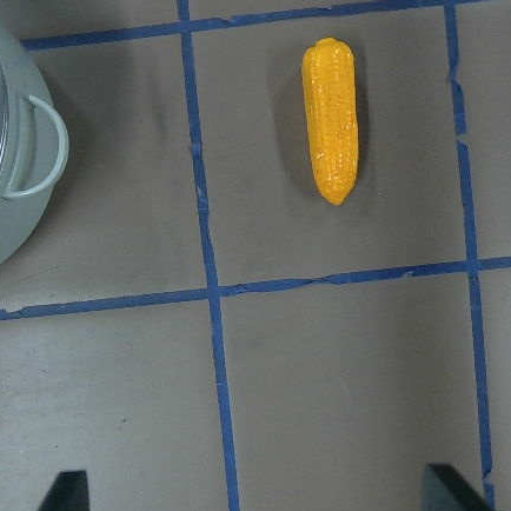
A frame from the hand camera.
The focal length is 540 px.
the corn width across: 43 millimeters
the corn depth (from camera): 456 millimeters
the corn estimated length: 138 millimeters
